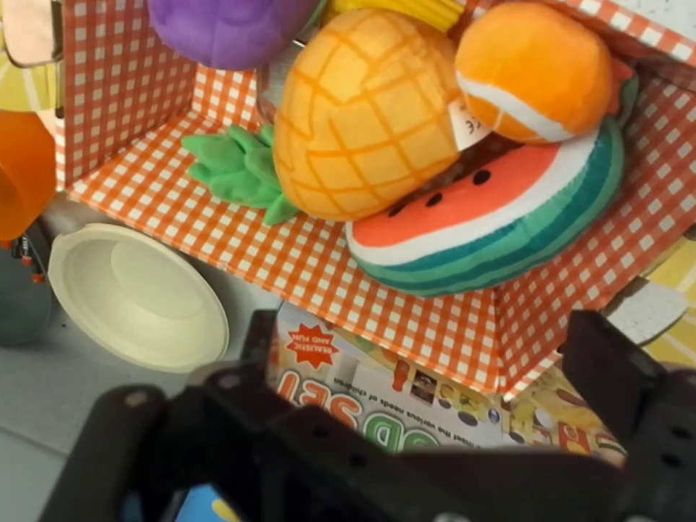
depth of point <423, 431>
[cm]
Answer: About 27.0 centimetres
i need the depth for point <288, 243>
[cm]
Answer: About 29.1 centimetres
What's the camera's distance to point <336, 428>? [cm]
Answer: About 9.3 centimetres
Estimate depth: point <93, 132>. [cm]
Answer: About 26.3 centimetres
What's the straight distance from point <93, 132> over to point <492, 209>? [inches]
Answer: About 7.8 inches
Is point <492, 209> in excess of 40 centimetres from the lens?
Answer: No
